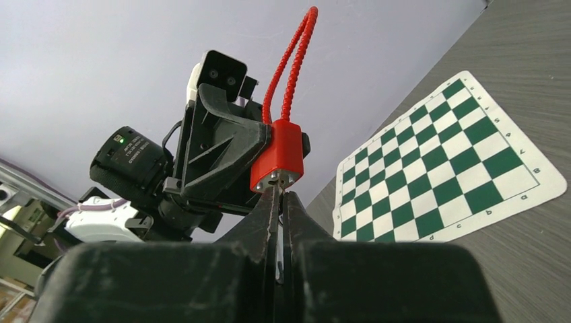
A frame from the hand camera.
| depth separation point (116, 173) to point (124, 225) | 8 centimeters |
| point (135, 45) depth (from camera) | 62 centimeters |
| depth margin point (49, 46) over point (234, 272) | 57 centimeters |
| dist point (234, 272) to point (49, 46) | 79 centimeters |
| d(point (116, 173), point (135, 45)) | 47 centimeters |
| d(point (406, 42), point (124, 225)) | 70 centimeters |
